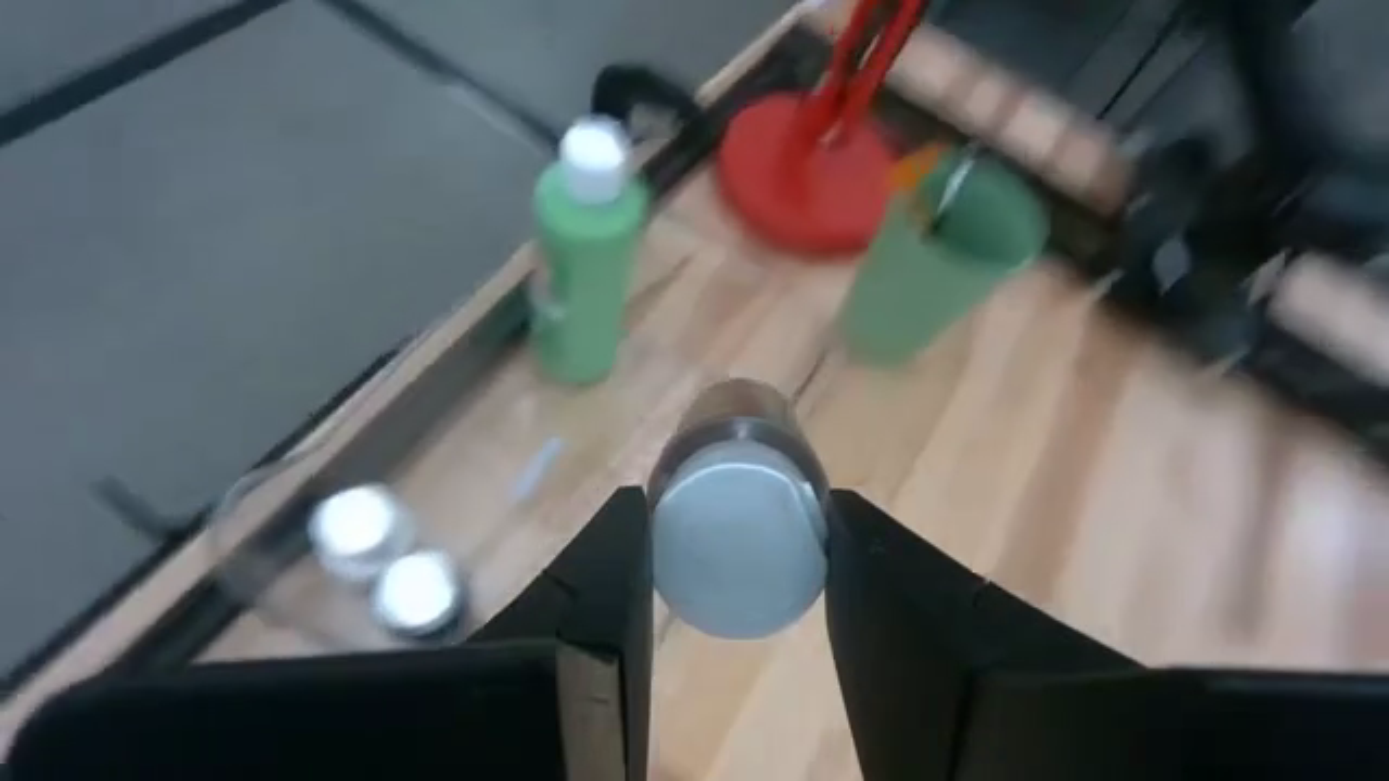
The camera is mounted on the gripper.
Let's figure out how wide the small bottle near <591, 196> is.
1) 2.4 cm
2) 4.3 cm
2
